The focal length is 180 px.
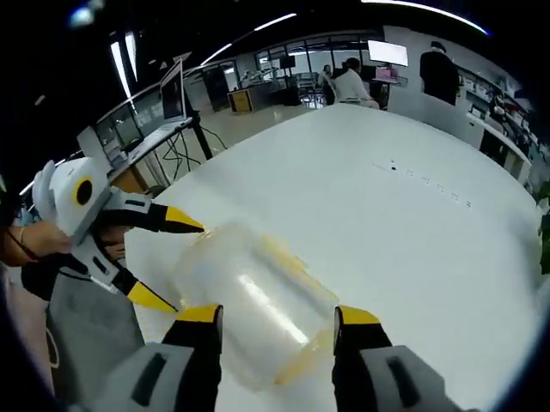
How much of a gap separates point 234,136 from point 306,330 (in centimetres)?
305.1

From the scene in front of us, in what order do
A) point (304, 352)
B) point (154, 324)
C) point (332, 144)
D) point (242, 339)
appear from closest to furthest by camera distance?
point (304, 352) < point (242, 339) < point (154, 324) < point (332, 144)

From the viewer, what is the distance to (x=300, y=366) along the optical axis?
0.148m

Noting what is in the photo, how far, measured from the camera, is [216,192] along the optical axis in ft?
1.327

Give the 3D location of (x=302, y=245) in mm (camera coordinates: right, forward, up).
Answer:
(39, 261, -39)

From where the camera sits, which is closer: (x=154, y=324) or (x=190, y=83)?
(x=154, y=324)

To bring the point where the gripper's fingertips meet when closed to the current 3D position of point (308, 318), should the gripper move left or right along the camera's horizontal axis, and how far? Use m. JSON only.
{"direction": "right", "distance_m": 0.027}

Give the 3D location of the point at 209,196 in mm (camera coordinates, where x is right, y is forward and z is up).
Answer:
(-159, 404, 52)

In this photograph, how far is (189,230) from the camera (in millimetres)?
202

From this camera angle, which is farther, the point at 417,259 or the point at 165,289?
the point at 165,289

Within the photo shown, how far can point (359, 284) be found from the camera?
20.0 centimetres

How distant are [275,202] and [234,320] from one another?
0.218 m

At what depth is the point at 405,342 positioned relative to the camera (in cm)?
13.1

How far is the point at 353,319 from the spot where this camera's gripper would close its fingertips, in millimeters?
57

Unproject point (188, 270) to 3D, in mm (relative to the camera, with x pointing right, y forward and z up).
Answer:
(-147, 268, -88)

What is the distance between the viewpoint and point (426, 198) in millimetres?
260

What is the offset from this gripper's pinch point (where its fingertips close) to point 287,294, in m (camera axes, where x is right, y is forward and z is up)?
(0.002, 0.086, -0.041)

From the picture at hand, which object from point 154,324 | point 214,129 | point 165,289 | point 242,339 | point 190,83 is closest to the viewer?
point 242,339

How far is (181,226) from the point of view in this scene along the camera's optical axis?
7.65 inches

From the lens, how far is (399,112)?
2.120 ft

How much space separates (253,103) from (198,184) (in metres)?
4.227

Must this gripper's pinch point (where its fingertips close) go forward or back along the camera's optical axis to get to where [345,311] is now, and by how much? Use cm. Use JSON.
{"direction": "back", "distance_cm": 4.1}

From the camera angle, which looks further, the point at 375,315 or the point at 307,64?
the point at 307,64

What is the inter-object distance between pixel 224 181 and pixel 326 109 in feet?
2.174

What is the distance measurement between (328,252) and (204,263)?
194 mm

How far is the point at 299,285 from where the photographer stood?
0.219 meters

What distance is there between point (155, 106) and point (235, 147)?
549.8cm
